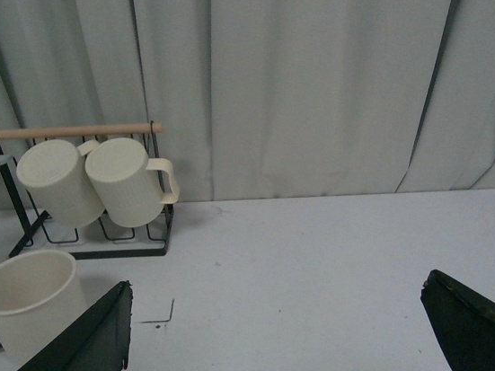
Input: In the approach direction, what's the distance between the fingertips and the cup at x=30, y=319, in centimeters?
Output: 15.7cm.
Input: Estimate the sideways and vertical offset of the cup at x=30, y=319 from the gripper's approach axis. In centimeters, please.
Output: Left by 19.9cm, down by 19.2cm.
